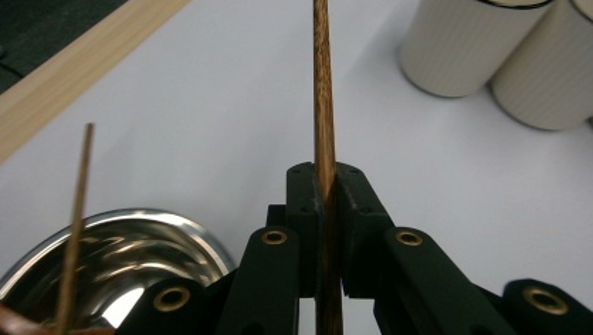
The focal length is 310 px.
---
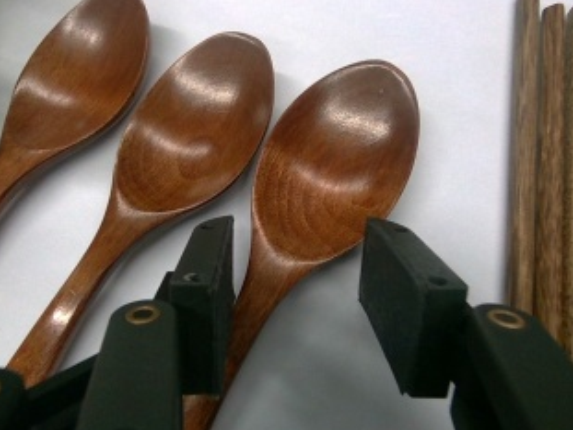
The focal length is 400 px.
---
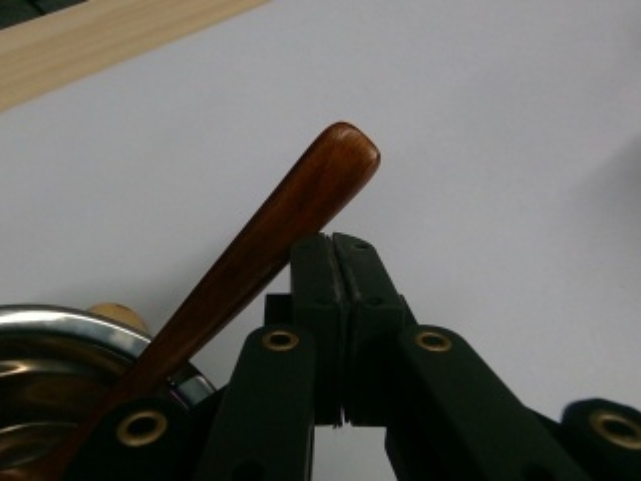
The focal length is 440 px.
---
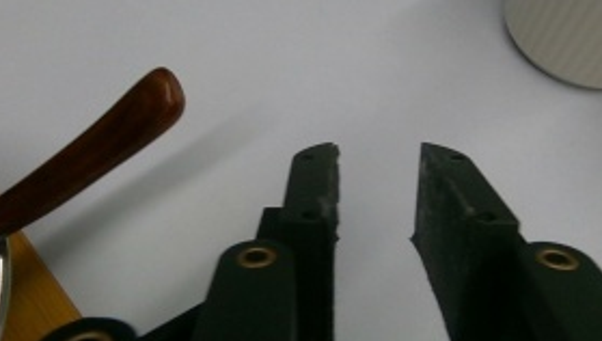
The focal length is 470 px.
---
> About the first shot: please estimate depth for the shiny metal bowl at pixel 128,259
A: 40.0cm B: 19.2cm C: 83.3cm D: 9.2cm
B
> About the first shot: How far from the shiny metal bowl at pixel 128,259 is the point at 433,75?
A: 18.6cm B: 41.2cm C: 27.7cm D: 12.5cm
C
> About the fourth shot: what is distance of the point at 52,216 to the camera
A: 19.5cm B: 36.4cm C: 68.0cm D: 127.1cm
A
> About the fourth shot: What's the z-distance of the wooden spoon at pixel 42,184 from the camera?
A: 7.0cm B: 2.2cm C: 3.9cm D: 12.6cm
D
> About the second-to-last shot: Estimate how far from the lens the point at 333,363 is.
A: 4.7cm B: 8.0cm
B
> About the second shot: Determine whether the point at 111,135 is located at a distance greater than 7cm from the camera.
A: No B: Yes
B
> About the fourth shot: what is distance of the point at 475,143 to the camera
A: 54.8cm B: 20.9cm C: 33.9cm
B
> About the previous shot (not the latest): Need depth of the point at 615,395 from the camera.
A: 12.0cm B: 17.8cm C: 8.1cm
B
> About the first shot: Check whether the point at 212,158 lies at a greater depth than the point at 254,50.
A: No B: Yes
A
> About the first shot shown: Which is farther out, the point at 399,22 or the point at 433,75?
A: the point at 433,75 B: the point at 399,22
B
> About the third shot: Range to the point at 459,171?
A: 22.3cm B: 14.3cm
A
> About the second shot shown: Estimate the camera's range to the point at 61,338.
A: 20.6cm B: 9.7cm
B
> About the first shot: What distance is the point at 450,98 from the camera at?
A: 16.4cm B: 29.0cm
B
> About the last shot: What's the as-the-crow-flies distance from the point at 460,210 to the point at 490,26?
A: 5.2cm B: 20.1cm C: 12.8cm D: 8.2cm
B
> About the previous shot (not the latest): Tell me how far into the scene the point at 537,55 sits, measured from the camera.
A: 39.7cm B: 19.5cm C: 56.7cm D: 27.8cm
D
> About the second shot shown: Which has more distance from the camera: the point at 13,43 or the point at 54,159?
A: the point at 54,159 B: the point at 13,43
B
